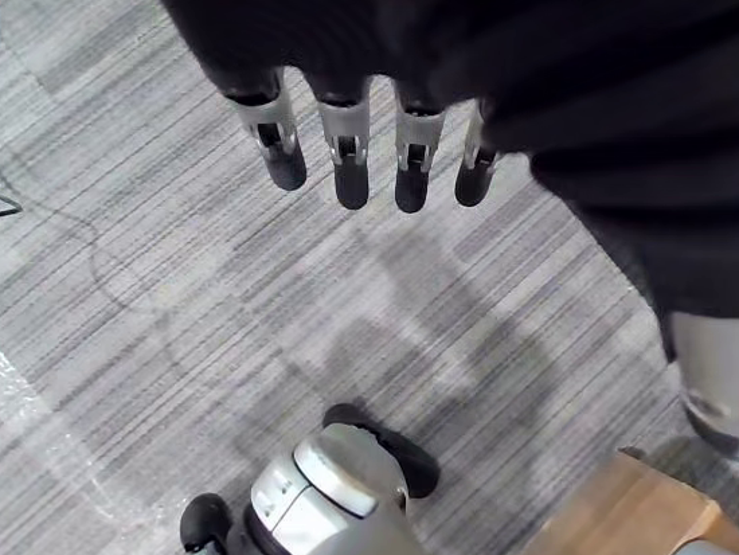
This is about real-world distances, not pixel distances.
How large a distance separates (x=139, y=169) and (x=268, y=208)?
0.18 metres

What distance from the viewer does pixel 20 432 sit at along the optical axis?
1.867ft

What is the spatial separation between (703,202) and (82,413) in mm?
695

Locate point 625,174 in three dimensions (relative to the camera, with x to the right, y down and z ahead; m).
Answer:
(0.043, -0.017, 0.071)

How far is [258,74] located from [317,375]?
1.707 feet

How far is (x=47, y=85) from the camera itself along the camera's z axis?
62.8cm

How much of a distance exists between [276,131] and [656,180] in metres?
0.12

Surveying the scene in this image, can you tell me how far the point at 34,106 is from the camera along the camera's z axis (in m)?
0.62

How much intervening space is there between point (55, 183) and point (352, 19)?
68.7 cm

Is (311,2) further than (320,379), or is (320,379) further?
(320,379)

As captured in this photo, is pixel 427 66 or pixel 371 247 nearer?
pixel 427 66

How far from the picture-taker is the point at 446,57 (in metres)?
0.07

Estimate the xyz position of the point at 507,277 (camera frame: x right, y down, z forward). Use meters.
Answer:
(0.200, 0.000, 0.602)

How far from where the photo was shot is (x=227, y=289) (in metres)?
0.59

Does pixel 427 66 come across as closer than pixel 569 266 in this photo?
Yes

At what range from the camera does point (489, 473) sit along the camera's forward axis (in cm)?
56.7

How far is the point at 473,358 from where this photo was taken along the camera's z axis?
587mm

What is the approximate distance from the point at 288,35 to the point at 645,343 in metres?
0.68

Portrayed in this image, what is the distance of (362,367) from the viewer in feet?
1.92

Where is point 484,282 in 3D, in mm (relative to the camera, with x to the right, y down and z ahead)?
(167, 8, 601)

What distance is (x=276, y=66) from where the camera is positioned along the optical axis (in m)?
0.09
